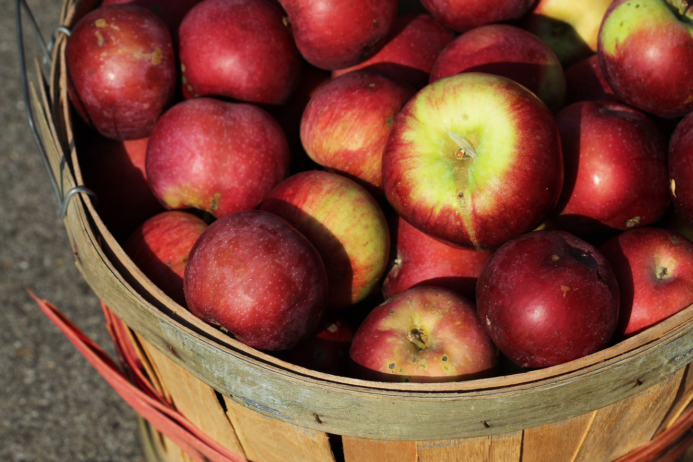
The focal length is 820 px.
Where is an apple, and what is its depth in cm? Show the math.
Position in the image: (473, 161)
Endpoints: (383, 172), (560, 151)
Span in pixels = sqrt((560 - 383)^2 + (172 - 151)^2) = 178 px
True span ≈ 8.0 cm
Depth = focal length * true span / span in pixels = 820 * 8.0 / 178 = 36.9 cm
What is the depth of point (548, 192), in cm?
36.3
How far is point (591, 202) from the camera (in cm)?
39.4
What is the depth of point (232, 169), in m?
0.414
